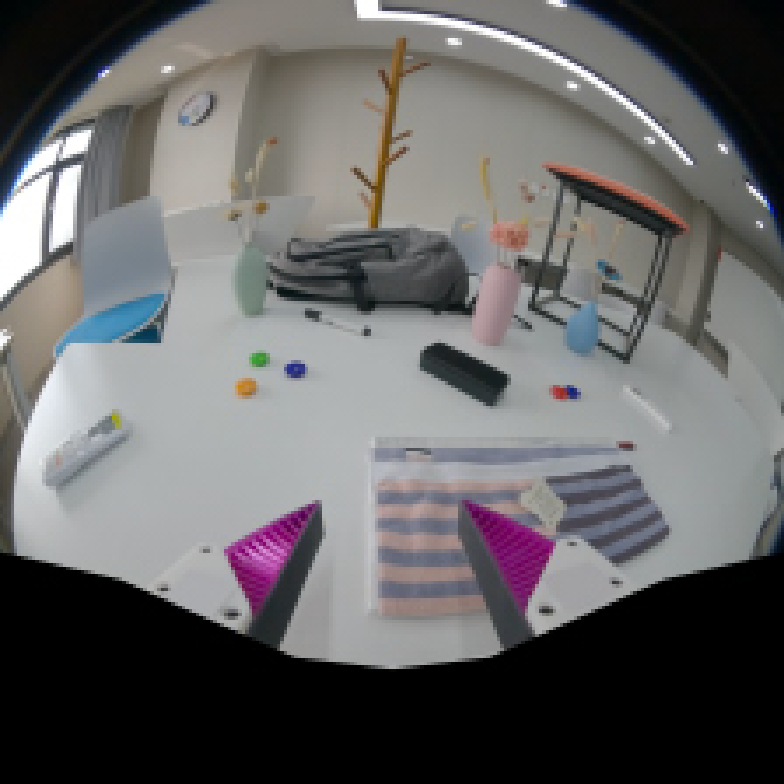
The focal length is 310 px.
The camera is 0.235 m above the table.
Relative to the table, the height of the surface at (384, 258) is 0.106 m.
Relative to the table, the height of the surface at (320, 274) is 0.072 m.
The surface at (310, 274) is 0.070 m above the table.
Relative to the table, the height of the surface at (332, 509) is 0.000 m.
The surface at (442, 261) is 0.117 m above the table.
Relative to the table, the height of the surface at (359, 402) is 0.000 m.
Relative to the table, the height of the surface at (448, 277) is 0.087 m.
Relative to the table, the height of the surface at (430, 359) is 0.027 m.
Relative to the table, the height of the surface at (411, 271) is 0.092 m.
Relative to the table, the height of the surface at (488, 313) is 0.062 m.
